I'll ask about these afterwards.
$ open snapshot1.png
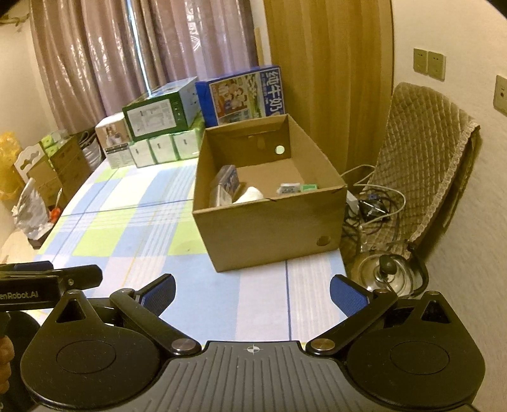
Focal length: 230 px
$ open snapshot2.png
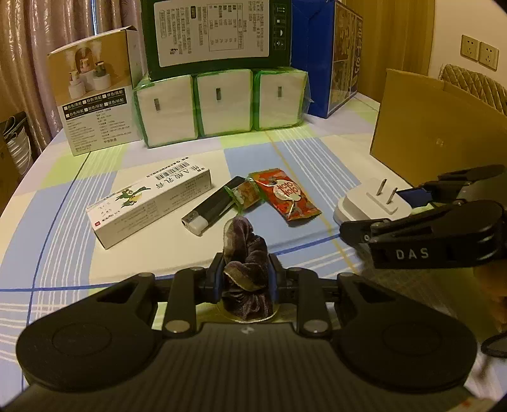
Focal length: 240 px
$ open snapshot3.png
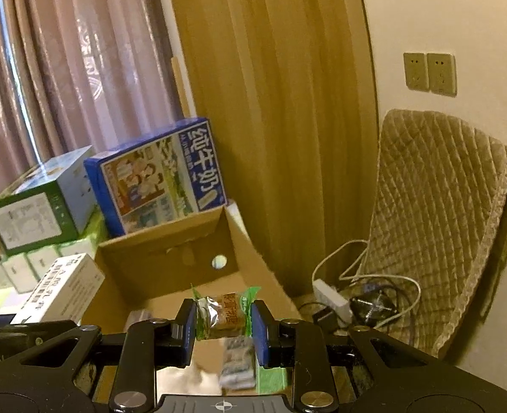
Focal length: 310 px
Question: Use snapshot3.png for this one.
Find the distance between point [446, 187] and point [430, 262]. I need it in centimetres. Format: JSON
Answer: {"value_cm": 17.8}

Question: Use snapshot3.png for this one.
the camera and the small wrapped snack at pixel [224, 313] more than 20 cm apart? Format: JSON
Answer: {"value": false}

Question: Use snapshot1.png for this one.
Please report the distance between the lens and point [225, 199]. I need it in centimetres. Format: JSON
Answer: {"value_cm": 46.2}

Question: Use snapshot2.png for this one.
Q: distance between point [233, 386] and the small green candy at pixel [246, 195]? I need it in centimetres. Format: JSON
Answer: {"value_cm": 18.2}

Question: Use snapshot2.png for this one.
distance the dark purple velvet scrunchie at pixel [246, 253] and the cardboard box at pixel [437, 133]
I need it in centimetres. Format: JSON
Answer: {"value_cm": 24.1}

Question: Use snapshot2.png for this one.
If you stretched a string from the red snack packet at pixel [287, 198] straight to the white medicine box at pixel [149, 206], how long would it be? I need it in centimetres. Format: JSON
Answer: {"value_cm": 12.5}

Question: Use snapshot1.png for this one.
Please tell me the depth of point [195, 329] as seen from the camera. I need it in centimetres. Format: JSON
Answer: {"value_cm": 31.7}

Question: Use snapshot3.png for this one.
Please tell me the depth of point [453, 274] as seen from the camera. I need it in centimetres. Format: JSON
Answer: {"value_cm": 55.1}

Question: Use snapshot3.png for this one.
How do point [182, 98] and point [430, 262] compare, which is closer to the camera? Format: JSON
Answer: {"value": "point [430, 262]"}

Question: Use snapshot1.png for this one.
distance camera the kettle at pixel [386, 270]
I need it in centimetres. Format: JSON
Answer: {"value_cm": 45.8}

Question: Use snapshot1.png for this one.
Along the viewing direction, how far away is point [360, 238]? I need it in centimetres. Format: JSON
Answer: {"value_cm": 64.8}

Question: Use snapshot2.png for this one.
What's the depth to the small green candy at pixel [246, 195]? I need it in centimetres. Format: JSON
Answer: {"value_cm": 21.6}

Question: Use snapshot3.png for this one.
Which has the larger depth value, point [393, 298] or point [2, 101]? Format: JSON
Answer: {"value": "point [2, 101]"}

